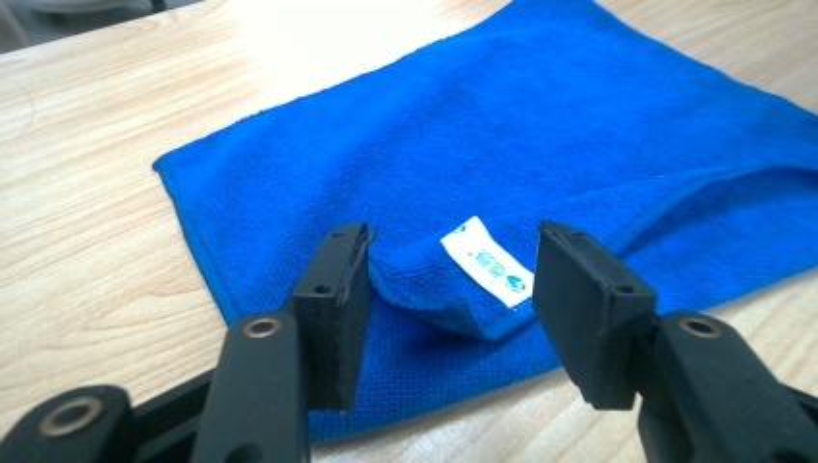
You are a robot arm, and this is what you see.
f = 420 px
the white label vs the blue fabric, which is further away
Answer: The blue fabric.
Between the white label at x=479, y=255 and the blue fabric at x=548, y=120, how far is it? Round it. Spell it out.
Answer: Four inches.
